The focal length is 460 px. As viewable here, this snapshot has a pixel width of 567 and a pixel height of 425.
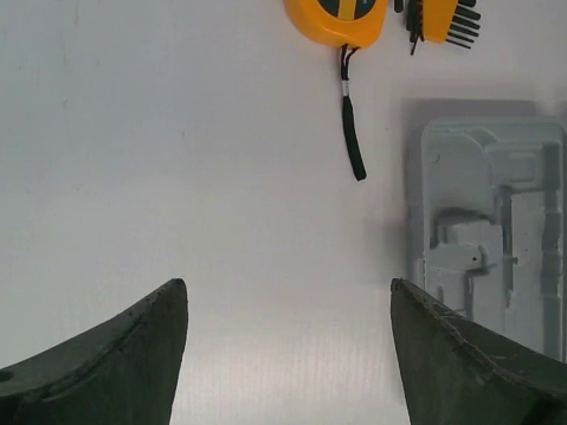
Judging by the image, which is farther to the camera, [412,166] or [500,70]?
[500,70]

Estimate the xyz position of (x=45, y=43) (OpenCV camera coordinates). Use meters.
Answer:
(-0.115, -0.082, 0.228)

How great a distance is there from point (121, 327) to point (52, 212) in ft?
0.499

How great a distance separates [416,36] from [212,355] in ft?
0.748

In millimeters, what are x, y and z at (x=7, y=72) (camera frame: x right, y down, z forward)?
(-131, -66, 224)

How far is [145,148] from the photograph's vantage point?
244mm

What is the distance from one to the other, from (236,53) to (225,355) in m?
0.168

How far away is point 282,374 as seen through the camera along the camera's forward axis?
0.886 feet

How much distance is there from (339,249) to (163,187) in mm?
108

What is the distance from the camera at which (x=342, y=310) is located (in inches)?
11.07

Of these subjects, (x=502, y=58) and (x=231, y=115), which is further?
(x=502, y=58)

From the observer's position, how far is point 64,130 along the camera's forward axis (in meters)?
0.232

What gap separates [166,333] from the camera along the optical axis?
0.124 meters

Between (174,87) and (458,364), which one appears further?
(174,87)

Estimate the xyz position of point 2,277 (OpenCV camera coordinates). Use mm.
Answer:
(-137, 32, 225)

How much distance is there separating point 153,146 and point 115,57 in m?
0.047

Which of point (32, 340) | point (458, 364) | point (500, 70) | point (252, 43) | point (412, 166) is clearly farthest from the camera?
point (500, 70)

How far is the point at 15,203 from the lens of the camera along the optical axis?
0.226 m

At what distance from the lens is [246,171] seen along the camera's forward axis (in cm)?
26.1

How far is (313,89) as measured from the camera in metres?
0.271

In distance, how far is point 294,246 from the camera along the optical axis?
0.270 m

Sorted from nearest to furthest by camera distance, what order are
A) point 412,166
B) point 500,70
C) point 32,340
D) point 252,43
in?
point 32,340 < point 252,43 < point 412,166 < point 500,70

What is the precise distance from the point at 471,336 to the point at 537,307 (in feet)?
0.871
